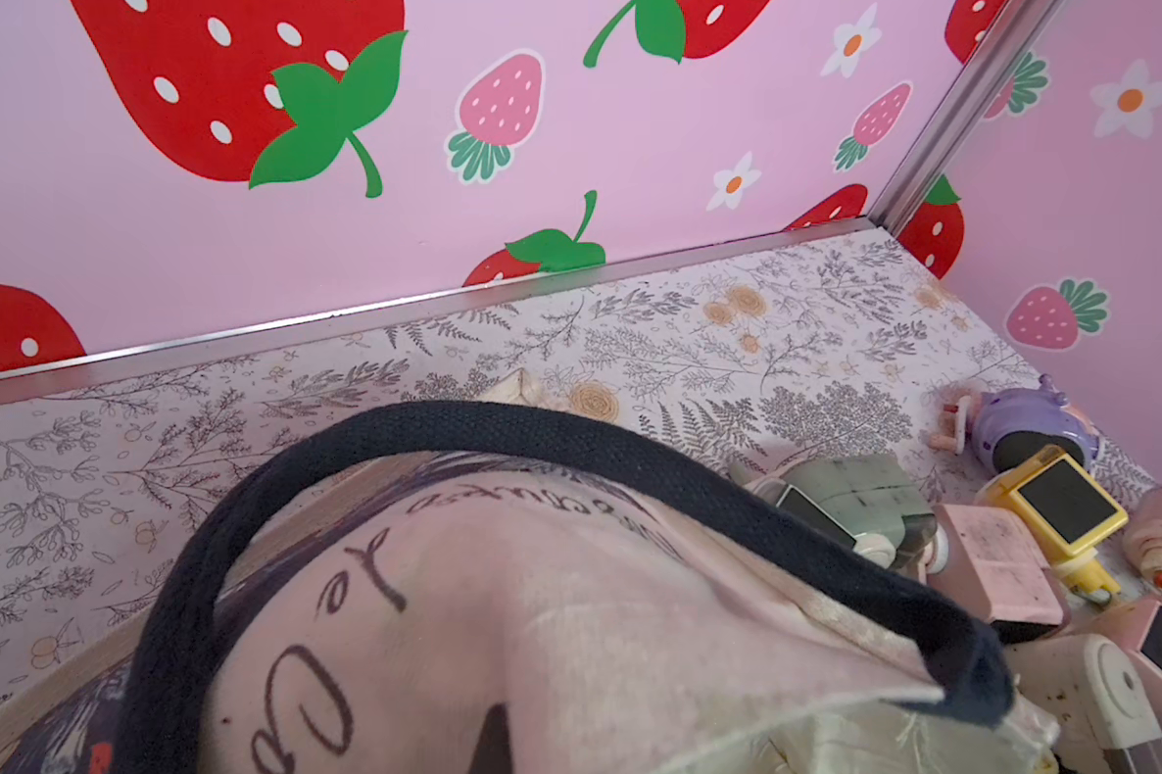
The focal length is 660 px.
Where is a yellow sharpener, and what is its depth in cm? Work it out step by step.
Pixel: (1049, 493)
Edge pixels: (1042, 550), (1101, 489)
Span in the image = sqrt((1101 - 1042)^2 + (550 - 489)^2) = 85 px
Physical span ≈ 5.3 cm
Distance from the camera = focal length * physical span / span in the image = 660 * 5.3 / 85 = 41.2 cm
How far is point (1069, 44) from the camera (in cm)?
61.0
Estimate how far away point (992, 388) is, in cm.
59.9
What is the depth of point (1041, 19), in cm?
61.2
